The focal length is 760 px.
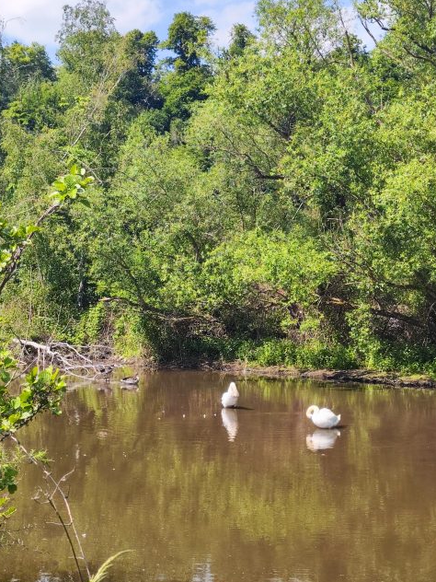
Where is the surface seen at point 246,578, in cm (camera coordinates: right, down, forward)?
(31, 304, 806)

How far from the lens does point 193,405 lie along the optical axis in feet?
59.5

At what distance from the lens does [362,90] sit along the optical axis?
24378mm

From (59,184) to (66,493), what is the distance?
669cm

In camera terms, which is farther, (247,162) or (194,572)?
(247,162)

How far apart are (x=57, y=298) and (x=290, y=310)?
31.0 feet

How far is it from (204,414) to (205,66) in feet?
126

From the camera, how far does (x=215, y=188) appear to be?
85.7ft

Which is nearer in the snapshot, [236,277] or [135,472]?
[135,472]

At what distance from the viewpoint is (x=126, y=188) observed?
83.8 feet

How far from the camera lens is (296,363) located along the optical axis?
22.6 m

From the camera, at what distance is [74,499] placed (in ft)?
35.1

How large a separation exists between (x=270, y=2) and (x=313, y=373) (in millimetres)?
12943

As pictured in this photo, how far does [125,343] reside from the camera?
2607 cm

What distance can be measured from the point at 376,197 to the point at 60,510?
1179 cm

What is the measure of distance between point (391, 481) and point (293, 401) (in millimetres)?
6615

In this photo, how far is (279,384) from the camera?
20876 millimetres

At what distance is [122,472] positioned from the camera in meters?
12.1

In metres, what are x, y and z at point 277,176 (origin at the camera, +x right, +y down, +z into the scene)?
(2.02, -3.90, 25.89)

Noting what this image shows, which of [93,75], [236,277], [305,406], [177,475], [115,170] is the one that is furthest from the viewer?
[93,75]

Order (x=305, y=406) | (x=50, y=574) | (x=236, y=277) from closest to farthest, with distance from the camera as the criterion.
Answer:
1. (x=50, y=574)
2. (x=305, y=406)
3. (x=236, y=277)

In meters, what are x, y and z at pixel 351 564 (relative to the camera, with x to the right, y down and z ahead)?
(1.48, 3.02, 8.45)
